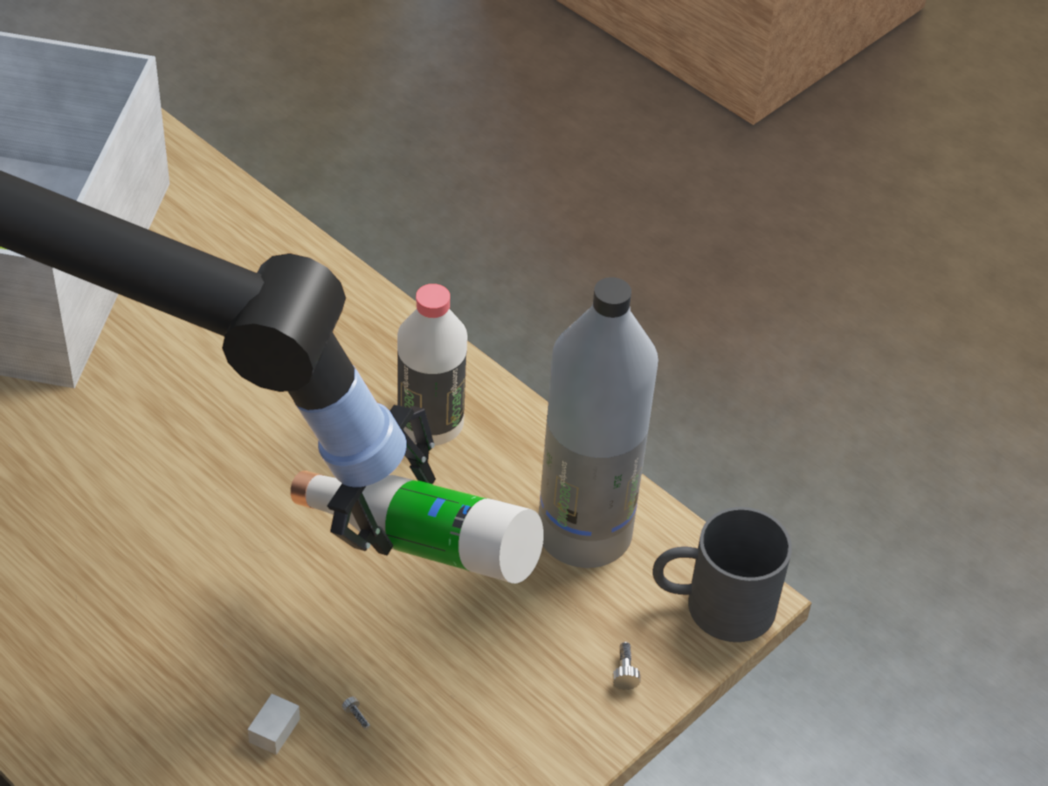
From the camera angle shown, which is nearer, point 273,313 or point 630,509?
point 273,313

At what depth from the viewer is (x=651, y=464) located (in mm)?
2789

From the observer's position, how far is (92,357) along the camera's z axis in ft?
6.293

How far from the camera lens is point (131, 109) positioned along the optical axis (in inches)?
75.46

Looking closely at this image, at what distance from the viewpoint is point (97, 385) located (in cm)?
189.4

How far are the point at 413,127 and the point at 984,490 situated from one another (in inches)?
43.85

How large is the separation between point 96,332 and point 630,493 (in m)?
0.572

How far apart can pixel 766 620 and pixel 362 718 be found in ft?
1.187

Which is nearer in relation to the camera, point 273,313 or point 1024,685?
point 273,313

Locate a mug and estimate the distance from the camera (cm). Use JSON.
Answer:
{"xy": [738, 555], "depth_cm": 176.1}

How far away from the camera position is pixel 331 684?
5.515 feet

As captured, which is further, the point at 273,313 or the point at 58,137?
the point at 58,137

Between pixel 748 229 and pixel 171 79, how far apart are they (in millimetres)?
999

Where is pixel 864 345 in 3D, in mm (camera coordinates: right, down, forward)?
(513, -72, 2965)

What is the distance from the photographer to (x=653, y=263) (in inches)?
120.54

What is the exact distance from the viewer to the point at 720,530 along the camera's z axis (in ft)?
5.671

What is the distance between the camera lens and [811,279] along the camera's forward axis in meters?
3.055

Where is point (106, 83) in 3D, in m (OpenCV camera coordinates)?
(-0.424, -0.314, 1.995)
